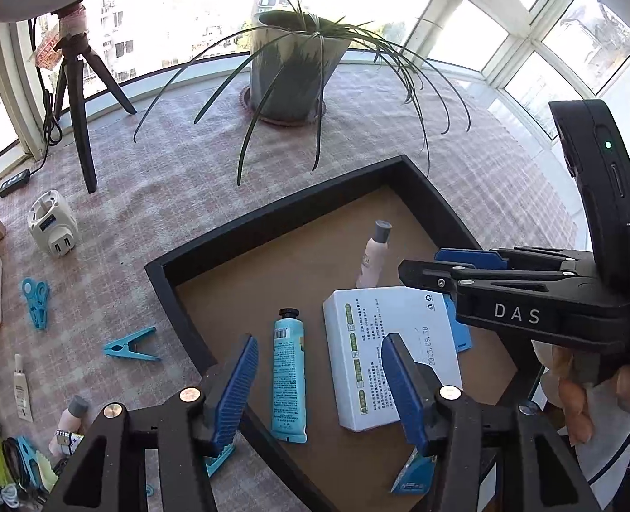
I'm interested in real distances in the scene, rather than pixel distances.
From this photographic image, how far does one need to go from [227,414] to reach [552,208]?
0.830 m

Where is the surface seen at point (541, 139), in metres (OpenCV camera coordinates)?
(0.991, -0.524, 0.838)

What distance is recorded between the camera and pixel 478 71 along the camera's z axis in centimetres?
88.7

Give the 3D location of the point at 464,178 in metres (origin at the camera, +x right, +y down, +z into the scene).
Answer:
(0.259, -0.138, 0.422)

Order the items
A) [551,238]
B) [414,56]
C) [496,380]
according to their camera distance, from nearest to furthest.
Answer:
[496,380] < [551,238] < [414,56]

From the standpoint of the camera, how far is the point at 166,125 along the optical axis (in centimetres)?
30.0

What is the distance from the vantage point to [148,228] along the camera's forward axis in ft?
0.784

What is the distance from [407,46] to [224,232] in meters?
0.726

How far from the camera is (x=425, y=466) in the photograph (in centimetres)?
18.5

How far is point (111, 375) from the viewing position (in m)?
0.173

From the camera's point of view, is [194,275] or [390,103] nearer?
[194,275]

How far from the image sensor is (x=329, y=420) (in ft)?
0.676

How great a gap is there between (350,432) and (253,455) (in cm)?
8.6

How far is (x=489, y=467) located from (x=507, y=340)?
16.8 centimetres

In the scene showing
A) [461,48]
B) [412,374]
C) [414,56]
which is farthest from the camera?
[461,48]

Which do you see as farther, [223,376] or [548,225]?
[548,225]

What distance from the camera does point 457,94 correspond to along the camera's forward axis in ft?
2.071

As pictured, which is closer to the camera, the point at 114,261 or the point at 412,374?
the point at 412,374

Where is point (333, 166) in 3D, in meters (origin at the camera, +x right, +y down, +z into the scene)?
(0.022, -0.112, 0.337)

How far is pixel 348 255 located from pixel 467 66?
111.4 cm

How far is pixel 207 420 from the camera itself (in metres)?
0.065

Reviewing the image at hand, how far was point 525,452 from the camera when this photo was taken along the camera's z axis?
41mm

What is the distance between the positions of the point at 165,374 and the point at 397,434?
21.3cm
